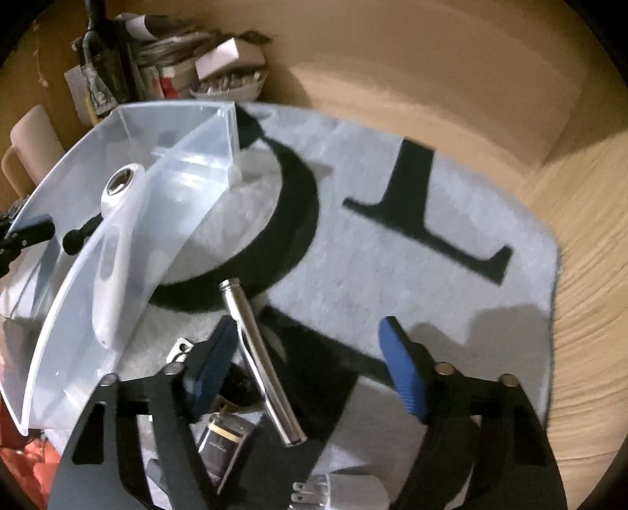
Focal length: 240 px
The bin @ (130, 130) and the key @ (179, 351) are 0.240m apart.
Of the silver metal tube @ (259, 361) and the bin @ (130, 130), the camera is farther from the bin.
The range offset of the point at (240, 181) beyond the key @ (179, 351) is 0.075m.
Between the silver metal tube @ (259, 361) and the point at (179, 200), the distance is 0.147m.
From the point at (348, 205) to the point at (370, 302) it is 0.085m.
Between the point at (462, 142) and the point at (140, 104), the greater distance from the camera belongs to the point at (462, 142).
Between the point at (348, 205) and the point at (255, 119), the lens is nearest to the point at (348, 205).
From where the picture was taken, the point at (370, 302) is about 0.157m away.
